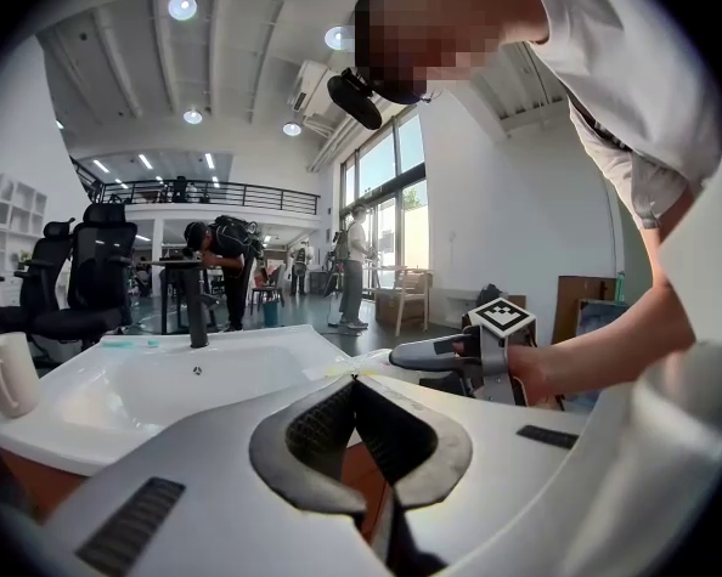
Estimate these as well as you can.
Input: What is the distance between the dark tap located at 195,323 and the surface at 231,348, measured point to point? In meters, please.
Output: ~0.102 m.
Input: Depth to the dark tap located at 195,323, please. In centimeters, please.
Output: ~31.8 cm.
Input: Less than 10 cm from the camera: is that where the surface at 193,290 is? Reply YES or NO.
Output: NO.
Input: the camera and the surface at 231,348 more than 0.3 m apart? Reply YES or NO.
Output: YES.
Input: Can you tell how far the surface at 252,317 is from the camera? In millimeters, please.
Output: ~2335 mm.
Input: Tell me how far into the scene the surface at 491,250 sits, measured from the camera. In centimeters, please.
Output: ~198.6 cm.
